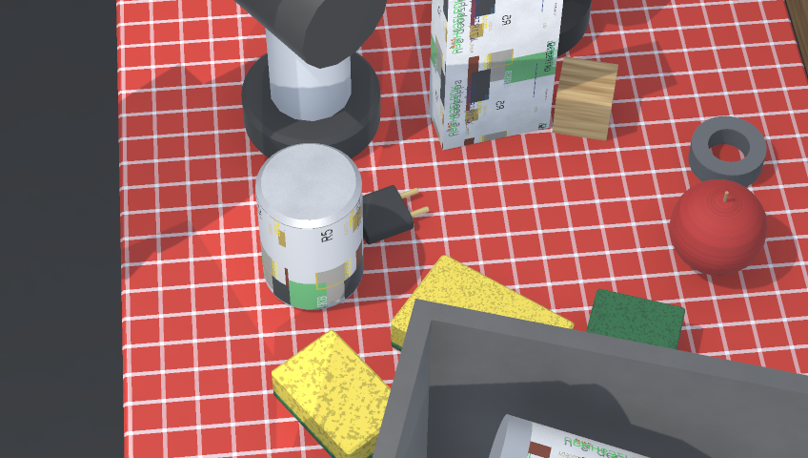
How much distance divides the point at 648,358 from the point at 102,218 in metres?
1.306

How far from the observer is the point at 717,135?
1.447 m

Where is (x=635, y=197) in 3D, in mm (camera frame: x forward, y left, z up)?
(1427, -176, 24)

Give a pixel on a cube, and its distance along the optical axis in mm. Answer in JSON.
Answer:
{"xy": [584, 98], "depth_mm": 1428}

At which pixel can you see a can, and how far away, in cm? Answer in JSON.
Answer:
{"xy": [311, 225], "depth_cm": 127.8}

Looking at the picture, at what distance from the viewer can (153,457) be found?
1.295 m

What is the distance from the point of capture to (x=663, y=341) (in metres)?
1.319

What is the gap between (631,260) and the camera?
1393 mm

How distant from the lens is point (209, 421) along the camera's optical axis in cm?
131.2

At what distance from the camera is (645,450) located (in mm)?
1167

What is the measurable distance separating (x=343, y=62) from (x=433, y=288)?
0.609ft

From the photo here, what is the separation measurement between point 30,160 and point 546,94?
3.523 feet

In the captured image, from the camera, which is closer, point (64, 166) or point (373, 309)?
point (373, 309)

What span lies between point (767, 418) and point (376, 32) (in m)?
0.551

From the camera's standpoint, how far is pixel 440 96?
1.414m

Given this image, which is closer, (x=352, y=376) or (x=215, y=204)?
(x=352, y=376)

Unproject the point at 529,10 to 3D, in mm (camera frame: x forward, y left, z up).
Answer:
(1344, -90, 157)

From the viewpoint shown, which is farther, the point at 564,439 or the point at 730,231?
the point at 730,231

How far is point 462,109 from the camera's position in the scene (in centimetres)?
141.6
